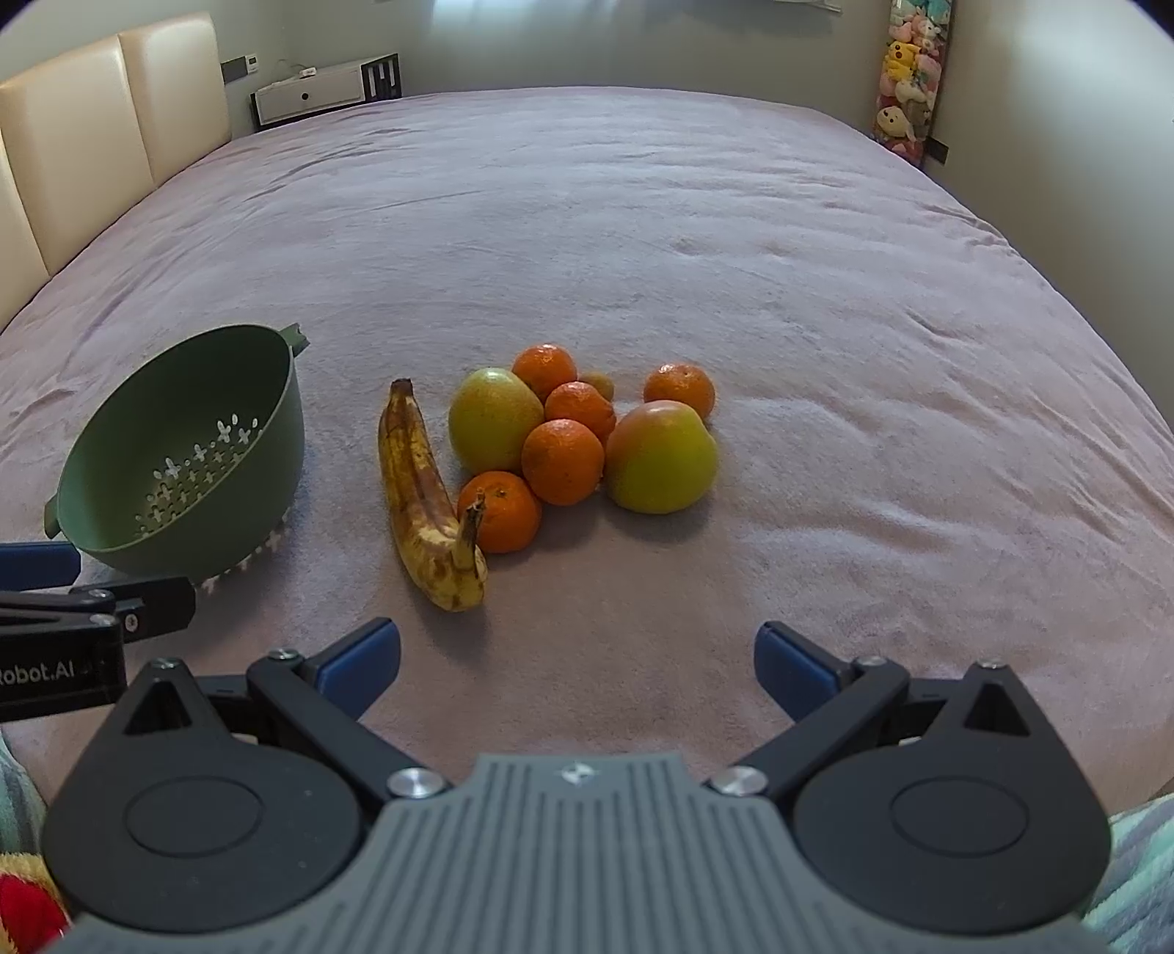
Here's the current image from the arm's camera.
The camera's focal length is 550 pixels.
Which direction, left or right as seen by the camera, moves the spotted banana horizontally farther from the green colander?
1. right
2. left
1
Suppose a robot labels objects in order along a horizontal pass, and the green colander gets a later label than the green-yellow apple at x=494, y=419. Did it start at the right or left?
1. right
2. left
1
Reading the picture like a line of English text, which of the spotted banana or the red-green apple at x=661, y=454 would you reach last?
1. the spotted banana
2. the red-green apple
2
